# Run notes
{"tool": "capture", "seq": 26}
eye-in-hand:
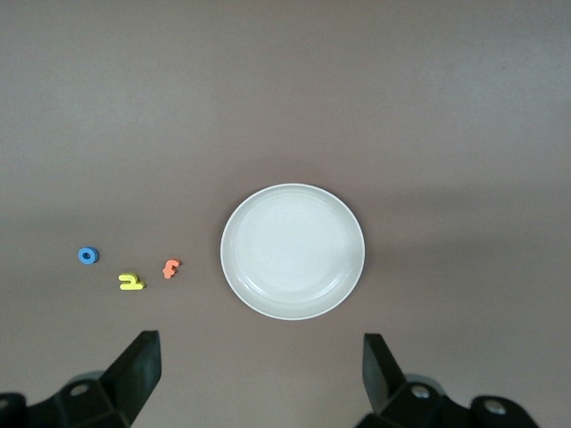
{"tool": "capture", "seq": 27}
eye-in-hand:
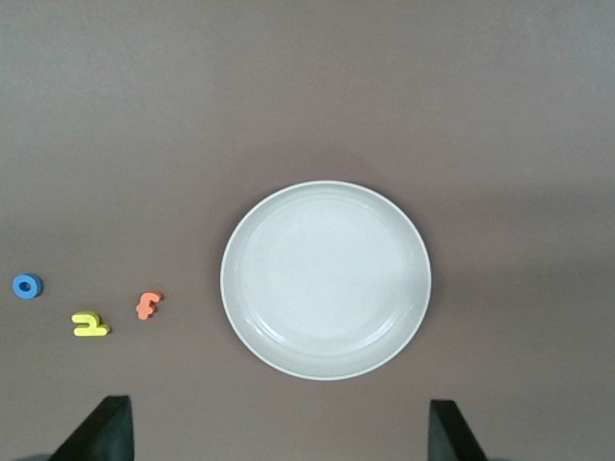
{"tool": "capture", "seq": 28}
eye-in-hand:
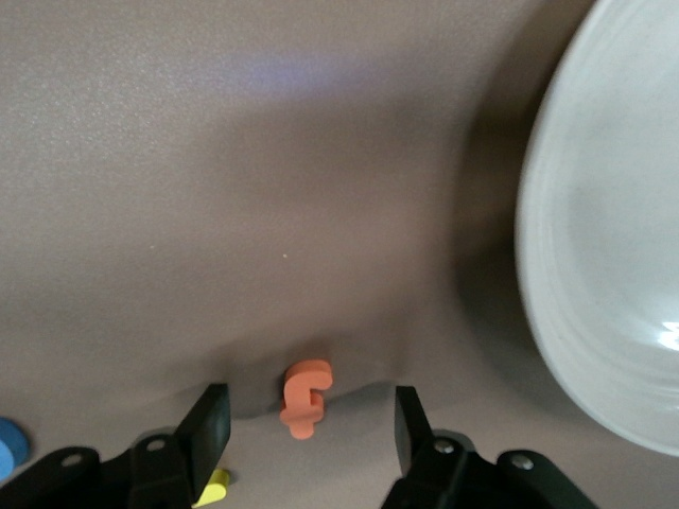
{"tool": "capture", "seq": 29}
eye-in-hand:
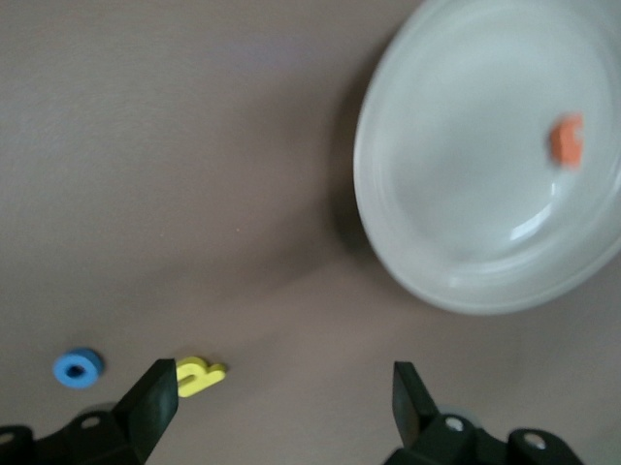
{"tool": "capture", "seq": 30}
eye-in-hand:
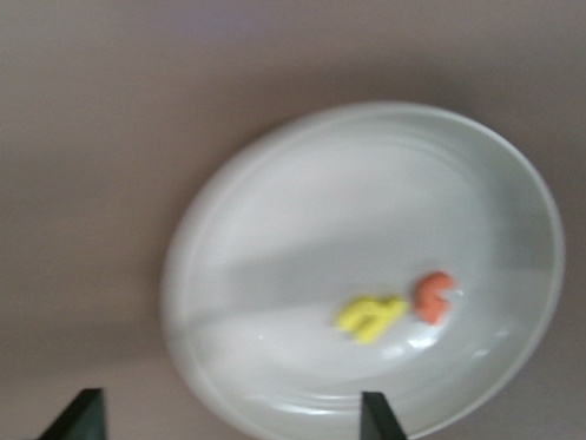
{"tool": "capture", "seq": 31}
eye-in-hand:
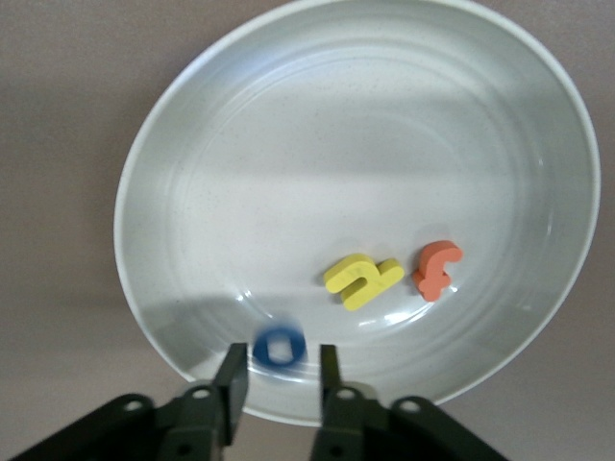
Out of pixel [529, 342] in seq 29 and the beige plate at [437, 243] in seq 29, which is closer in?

the beige plate at [437, 243] in seq 29

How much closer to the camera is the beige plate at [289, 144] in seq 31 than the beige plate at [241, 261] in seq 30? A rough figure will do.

0.08m

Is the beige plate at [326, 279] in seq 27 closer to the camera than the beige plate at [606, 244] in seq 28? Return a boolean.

false

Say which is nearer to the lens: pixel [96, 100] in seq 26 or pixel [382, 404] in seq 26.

pixel [382, 404] in seq 26

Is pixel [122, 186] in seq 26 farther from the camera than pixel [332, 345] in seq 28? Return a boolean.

true

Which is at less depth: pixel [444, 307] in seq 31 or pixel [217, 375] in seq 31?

pixel [217, 375] in seq 31

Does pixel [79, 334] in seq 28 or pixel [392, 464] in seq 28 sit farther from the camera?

pixel [392, 464] in seq 28

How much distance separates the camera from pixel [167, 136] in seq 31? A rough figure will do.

around 0.13m

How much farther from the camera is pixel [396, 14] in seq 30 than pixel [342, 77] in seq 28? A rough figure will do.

0.08m

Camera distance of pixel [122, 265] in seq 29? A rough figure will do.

around 0.22m

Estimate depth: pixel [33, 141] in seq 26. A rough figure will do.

around 0.47m

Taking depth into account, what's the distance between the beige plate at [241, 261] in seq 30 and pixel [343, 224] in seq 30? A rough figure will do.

around 0.06m

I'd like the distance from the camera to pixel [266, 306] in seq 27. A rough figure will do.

around 0.50m

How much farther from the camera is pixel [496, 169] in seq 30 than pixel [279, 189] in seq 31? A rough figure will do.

0.06m

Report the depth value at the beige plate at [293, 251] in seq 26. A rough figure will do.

around 0.50m

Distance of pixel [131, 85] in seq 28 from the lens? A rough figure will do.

around 0.12m

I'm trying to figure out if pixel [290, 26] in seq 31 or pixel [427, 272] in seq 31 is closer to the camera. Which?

pixel [290, 26] in seq 31

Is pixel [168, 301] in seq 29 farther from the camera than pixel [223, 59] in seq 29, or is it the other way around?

pixel [168, 301] in seq 29

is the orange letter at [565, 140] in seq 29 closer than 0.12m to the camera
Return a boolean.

false

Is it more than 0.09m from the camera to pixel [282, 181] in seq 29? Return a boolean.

true

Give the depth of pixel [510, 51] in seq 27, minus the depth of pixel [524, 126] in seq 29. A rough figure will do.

0.22m

